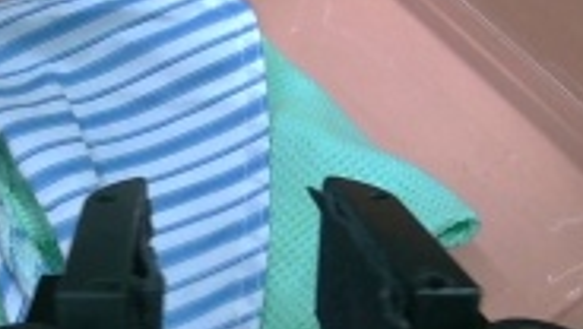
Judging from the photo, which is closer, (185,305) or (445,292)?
(445,292)

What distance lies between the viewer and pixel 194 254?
0.188m

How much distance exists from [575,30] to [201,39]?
12.7 cm

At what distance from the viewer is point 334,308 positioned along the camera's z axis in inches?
3.86

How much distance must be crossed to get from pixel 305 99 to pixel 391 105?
0.147ft

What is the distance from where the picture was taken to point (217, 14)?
20.9 centimetres

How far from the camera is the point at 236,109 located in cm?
20.7

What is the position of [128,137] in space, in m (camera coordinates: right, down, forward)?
(-0.049, -0.008, 0.201)

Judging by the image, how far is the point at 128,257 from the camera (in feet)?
0.262

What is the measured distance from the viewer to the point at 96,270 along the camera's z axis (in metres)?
0.075

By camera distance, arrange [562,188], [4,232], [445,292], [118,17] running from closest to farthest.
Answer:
[445,292] → [4,232] → [118,17] → [562,188]

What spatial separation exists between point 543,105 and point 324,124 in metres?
0.089

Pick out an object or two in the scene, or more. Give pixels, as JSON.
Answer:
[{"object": "green cloth", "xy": [331, 166]}]

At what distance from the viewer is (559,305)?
22.0 cm

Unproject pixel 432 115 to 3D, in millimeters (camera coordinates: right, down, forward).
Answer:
(47, -17, 250)

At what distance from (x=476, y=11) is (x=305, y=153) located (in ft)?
0.359

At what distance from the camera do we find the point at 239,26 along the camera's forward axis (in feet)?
0.688
